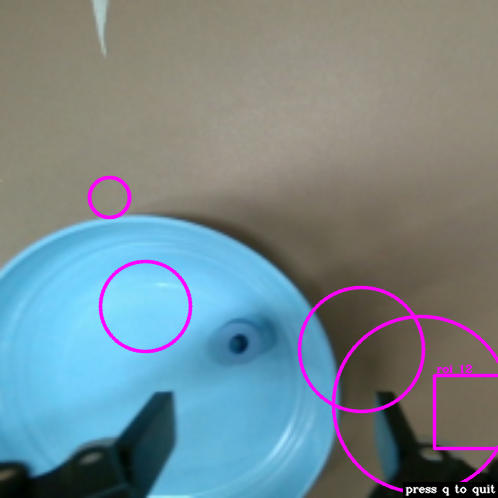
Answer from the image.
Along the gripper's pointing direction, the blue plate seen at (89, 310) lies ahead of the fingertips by 0.059 meters.
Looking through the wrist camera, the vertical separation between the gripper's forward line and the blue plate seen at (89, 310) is 0.026 meters up.
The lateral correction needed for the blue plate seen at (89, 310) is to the left.
